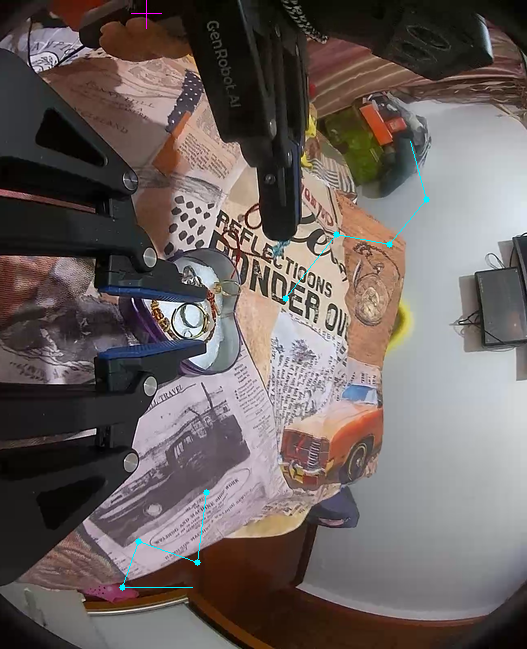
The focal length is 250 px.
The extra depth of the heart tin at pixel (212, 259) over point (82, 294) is 6.4 cm.
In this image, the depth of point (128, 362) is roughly 7.3 cm.
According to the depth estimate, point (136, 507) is 13.6 cm from the camera.
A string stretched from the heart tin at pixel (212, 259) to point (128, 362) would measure 14.7 cm.
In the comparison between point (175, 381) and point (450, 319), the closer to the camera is point (175, 381).
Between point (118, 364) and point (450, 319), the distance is 145.2 cm.
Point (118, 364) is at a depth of 7.0 cm.
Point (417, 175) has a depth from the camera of 128.0 cm.
